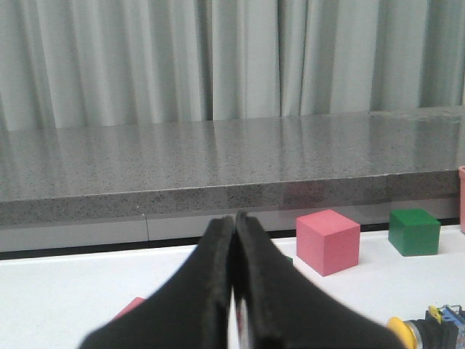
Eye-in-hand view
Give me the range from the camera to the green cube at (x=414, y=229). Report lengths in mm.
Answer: ~495 millimeters
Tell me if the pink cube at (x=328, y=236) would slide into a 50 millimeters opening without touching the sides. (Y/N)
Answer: N
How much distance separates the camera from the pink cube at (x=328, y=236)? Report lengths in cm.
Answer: ~45.7 centimeters
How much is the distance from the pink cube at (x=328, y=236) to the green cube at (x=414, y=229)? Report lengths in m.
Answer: ~0.133 meters
